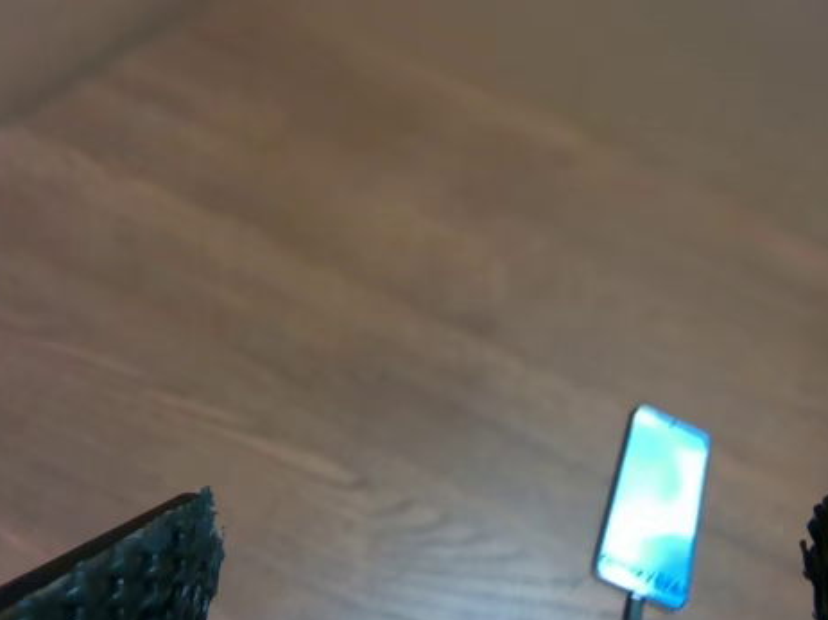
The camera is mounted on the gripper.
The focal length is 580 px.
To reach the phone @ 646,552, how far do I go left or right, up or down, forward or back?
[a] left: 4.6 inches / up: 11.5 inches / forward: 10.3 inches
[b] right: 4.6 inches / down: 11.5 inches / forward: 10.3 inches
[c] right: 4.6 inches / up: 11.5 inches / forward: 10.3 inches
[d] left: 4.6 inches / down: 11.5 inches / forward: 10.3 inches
b
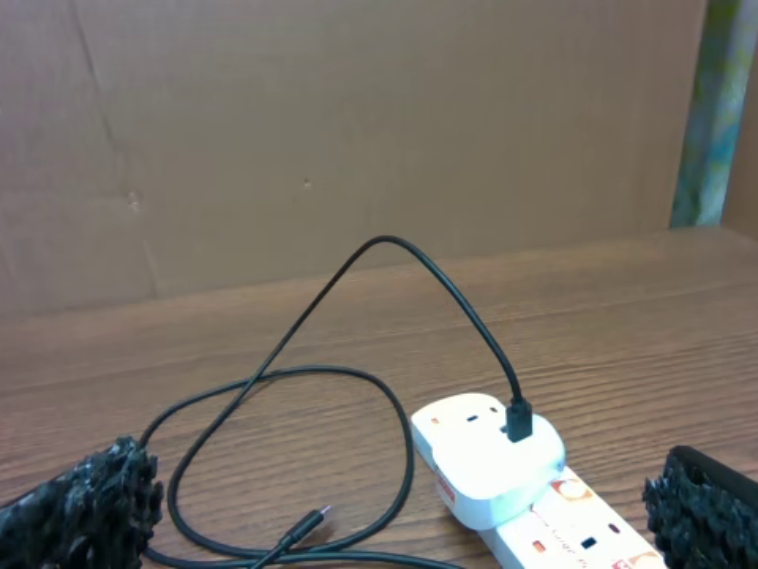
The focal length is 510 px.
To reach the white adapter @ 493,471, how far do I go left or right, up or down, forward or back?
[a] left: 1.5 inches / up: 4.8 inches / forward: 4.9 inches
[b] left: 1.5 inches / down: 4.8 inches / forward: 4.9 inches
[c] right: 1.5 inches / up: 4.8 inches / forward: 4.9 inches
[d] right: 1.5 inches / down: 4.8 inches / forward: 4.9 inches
d
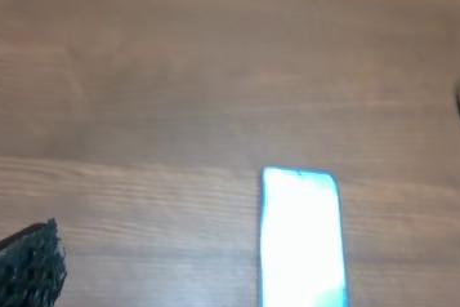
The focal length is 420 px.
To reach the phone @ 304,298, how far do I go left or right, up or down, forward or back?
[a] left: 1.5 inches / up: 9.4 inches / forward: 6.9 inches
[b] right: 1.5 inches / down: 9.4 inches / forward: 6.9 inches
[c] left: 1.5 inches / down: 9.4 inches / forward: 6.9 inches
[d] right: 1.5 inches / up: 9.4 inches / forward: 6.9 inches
b
